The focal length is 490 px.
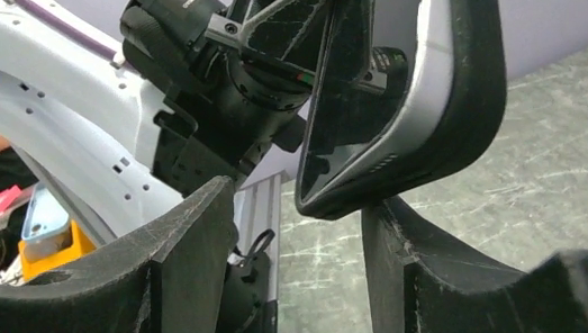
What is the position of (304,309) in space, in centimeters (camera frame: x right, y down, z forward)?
(1.1, 14.4, 50.8)

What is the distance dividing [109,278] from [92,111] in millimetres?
318

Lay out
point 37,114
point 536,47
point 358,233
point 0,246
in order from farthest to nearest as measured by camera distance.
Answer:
point 0,246 > point 536,47 > point 358,233 > point 37,114

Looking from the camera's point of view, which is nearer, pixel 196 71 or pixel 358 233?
pixel 196 71

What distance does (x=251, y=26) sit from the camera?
195 mm

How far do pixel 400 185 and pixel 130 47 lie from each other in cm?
26.5

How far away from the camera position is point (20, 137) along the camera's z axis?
425 millimetres

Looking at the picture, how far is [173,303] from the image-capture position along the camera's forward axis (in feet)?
0.30

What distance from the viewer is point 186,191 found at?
35.6cm

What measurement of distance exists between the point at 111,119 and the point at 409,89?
0.31m

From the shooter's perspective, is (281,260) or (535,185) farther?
(281,260)

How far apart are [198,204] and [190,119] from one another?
21.6 centimetres

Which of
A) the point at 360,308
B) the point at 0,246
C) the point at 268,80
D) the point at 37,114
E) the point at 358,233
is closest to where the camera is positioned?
the point at 268,80

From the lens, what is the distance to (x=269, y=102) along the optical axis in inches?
11.24

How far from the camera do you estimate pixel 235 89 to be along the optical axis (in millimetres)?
295

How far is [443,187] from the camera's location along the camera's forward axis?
562 mm

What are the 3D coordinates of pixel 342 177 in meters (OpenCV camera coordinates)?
(0.011, 0.002, 0.113)

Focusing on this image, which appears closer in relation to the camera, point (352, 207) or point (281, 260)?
point (352, 207)

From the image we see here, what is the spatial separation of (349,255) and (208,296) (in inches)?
17.16

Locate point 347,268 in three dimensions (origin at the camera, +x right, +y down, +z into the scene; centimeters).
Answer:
(5.8, 10.7, 52.8)

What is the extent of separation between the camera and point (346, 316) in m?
0.47

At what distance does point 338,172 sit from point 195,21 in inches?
7.95

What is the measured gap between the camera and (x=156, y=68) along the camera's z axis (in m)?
0.32
